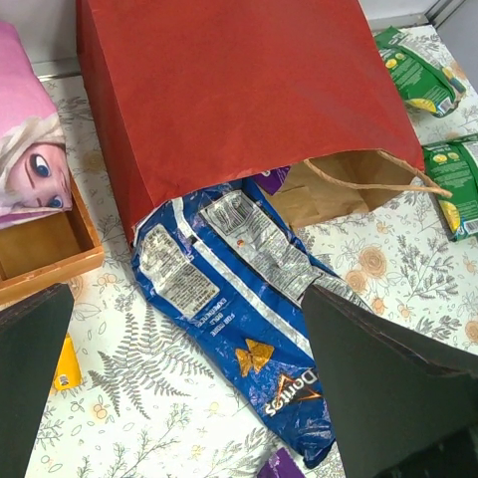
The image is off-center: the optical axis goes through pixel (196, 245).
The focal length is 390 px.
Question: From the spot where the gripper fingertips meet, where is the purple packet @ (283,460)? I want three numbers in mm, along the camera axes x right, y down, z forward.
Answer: (86, 184, 210)

